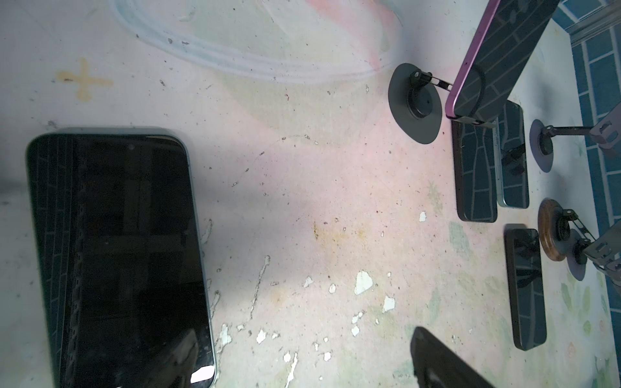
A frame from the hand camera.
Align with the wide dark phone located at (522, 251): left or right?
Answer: right
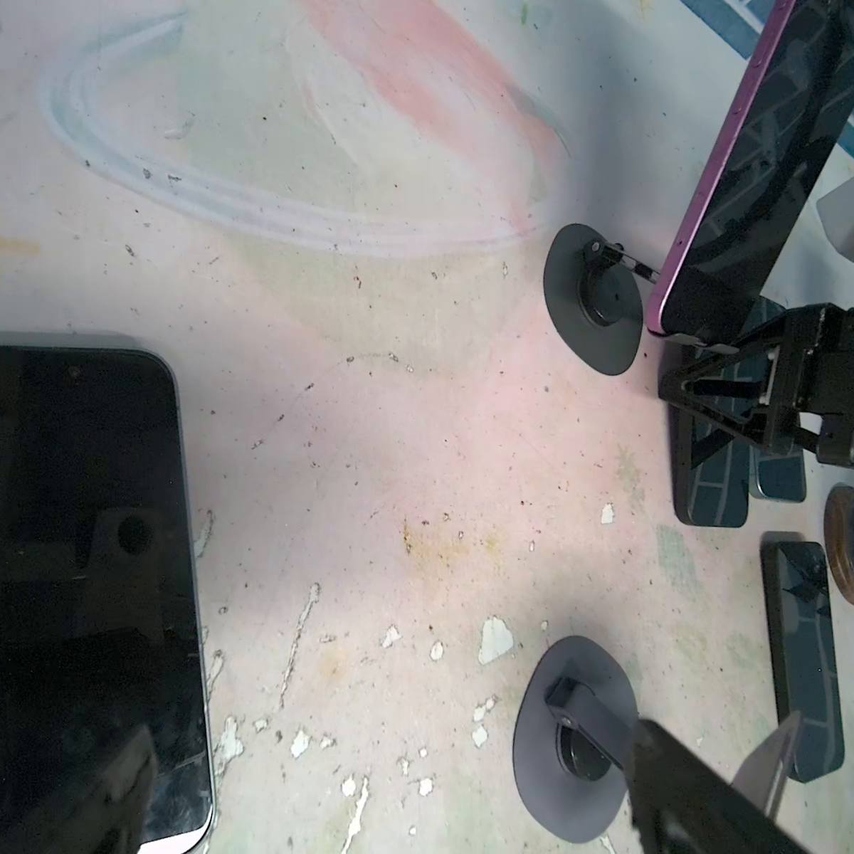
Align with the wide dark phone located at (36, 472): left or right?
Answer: left
